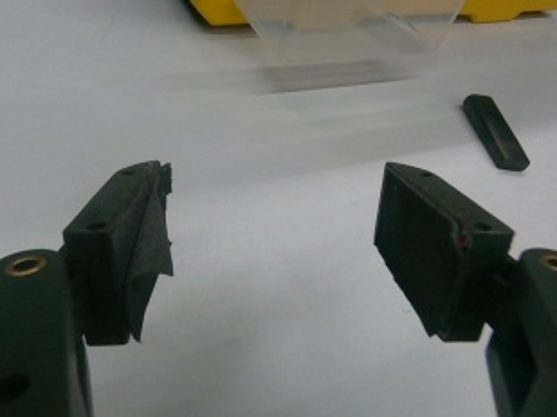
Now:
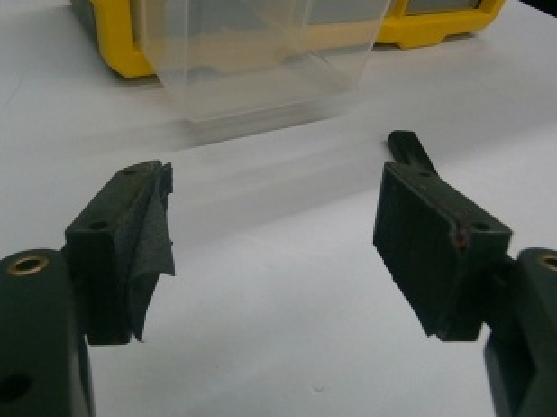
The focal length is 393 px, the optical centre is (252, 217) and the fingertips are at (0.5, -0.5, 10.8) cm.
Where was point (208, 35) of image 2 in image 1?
out of view
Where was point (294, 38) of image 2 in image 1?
out of view
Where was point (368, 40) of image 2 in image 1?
[451, 10]
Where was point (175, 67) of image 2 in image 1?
[267, 18]
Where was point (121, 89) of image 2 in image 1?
[206, 36]
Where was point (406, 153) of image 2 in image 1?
[483, 117]
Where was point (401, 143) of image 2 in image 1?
[477, 107]
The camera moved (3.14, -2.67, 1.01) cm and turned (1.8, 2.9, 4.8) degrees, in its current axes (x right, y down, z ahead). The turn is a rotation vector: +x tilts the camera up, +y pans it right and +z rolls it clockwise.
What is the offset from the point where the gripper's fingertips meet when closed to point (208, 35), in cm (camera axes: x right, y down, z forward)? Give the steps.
In image 1: out of view, so can't triangulate
Estimated depth ≈ 17.2 cm
Right of the camera = (x - centre x) × depth / focal length = (208 - 252) × 17.2 / 393 = -1.9 cm
Down from the camera = (y - centre y) × depth / focal length = (35 - 217) × 17.2 / 393 = -8.0 cm
From the fingertips = (right, down, depth) - fingertips = (-1.9, -8.0, 17.2) - (0.5, -0.5, 10.8) = (-2.4, -7.5, 6.4) cm
Would closing now pinch that exact spot? no
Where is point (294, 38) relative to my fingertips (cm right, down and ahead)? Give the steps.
In image 1: out of view, so can't triangulate
Estimated depth ≈ 19.6 cm
Right of the camera = (x - centre x) × depth / focal length = (294 - 252) × 19.6 / 393 = 2.1 cm
Down from the camera = (y - centre y) × depth / focal length = (38 - 217) × 19.6 / 393 = -8.9 cm
From the fingertips = (right, down, depth) - fingertips = (2.1, -8.9, 19.6) - (0.5, -0.5, 10.8) = (1.6, -8.4, 8.8) cm
Would closing now pinch that exact spot? no
